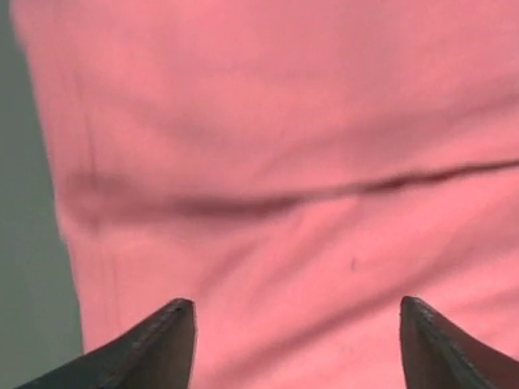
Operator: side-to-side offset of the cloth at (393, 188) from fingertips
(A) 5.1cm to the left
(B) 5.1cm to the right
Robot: B
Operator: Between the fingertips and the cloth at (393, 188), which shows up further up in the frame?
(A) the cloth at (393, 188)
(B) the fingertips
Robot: A
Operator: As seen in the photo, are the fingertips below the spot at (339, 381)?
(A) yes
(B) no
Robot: B
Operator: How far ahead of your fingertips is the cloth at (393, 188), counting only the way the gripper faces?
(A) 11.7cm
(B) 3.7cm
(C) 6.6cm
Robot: A
